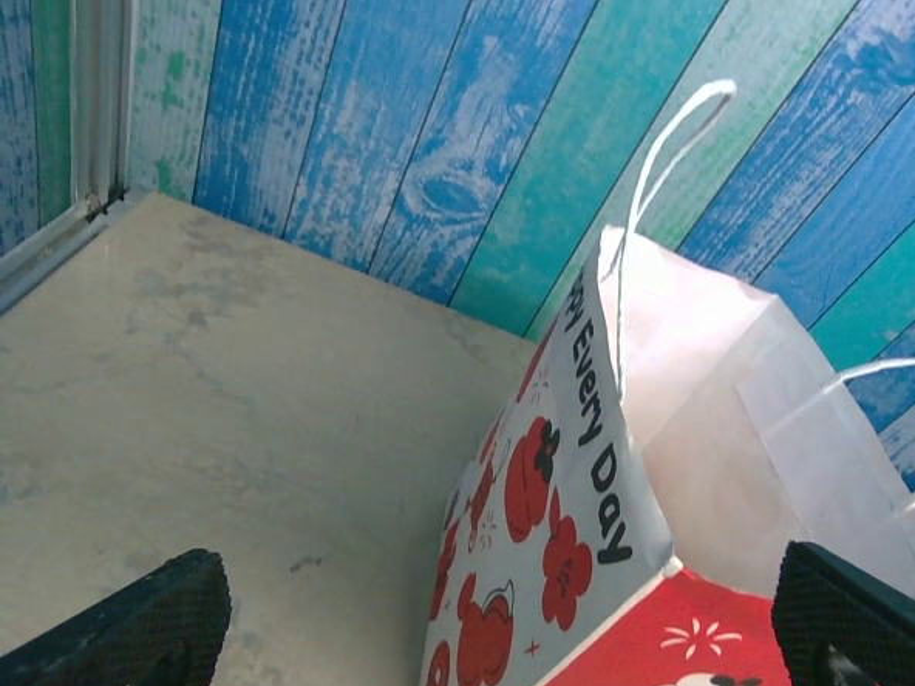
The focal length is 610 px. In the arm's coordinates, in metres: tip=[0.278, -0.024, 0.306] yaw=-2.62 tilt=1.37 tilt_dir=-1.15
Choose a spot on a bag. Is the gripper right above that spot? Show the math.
Bag: pixel (671, 416)
Where the gripper would land: below the image
Gap right in the image ≈ 0.181 m
Gap up in the image ≈ 0.233 m
Image right, in the arm's axes = (cos(yaw), sin(yaw)) = (cos(-2.62), sin(-2.62)) = (-0.867, -0.498)
Image up, in the arm's axes = (-sin(yaw), cos(yaw)) = (0.498, -0.867)
Move = gap right * image right + gap up * image up = 0.181 * (-0.867, -0.498) + 0.233 * (0.498, -0.867) = (-0.041, -0.292) m
Goal = tip + move = (0.278, -0.024) + (-0.041, -0.292) = (0.237, -0.316) m
Distance to move = sqrt((-0.041)^2 + (-0.292)^2) = 0.295 m
Lined up (within 0.02 m)? 0.295 >= 0.02, so no
